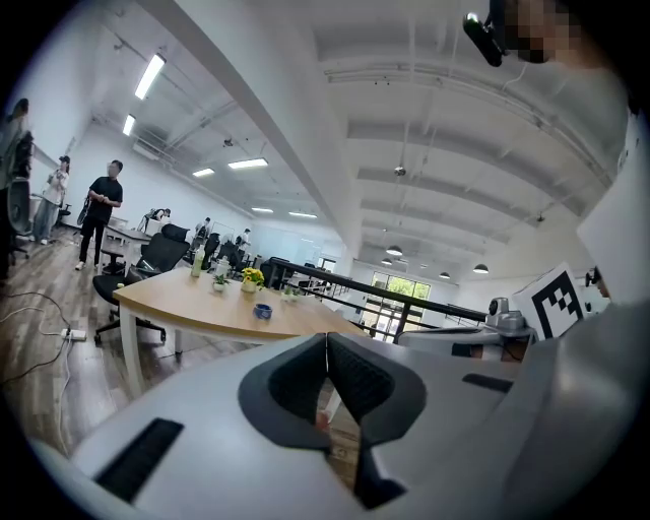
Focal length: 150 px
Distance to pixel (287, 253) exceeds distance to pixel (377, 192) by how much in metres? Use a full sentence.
Along the depth axis, pixel (287, 253) lies beyond pixel (377, 192) by 1.44 m.
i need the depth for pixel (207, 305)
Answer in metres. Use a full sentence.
Pixel (207, 305) lies at roughly 0.57 m from the camera.
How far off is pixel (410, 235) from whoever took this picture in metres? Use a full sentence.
The distance from the camera to pixel (410, 235) is 5.15 m.
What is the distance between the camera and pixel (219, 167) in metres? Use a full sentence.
The camera is separated from pixel (219, 167) by 4.12 m.
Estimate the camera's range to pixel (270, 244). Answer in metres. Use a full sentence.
Pixel (270, 244) is at a depth of 5.67 m.
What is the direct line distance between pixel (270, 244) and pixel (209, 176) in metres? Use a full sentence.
The real-world distance between pixel (270, 244) and pixel (209, 176) is approximately 3.44 m.
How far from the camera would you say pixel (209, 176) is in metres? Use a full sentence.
Along the camera's viewing axis, pixel (209, 176) is 4.34 m out.
